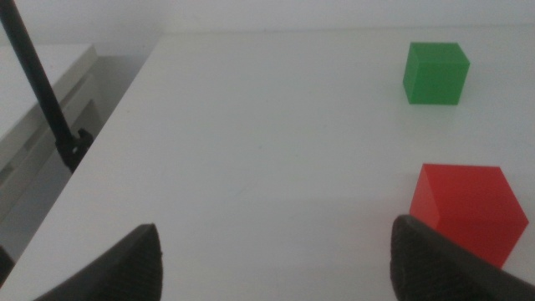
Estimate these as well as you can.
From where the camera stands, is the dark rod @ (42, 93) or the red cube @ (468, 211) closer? red cube
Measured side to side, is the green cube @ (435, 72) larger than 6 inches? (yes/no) no
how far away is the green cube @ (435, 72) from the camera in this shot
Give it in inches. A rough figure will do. 15
